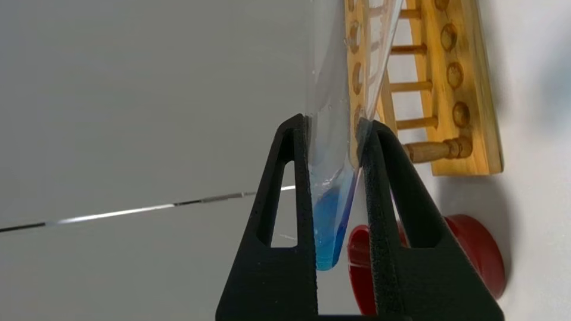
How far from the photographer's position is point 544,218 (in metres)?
0.235

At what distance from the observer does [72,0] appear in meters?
0.398

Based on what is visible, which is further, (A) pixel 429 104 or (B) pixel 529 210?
(A) pixel 429 104

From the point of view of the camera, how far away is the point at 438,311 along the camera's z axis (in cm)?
6.8

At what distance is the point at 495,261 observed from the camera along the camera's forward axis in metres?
0.271

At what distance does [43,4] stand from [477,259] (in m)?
0.461

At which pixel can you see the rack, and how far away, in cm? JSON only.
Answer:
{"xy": [459, 80], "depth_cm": 27.5}

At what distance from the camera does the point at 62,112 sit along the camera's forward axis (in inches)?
15.80

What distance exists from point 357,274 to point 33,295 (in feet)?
1.066

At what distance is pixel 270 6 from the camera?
461mm

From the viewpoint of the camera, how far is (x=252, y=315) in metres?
0.070

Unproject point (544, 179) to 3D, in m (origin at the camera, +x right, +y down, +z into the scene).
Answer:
(0.160, 0.012, 0.231)

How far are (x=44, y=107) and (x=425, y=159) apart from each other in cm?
37.2

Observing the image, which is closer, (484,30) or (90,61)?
(484,30)

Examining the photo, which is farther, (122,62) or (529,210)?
(122,62)

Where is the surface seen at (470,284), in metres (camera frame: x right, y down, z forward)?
(0.035, 0.023, 0.072)

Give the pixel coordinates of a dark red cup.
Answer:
(477, 254)

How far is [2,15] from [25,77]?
0.063 meters

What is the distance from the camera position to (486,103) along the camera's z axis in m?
0.260
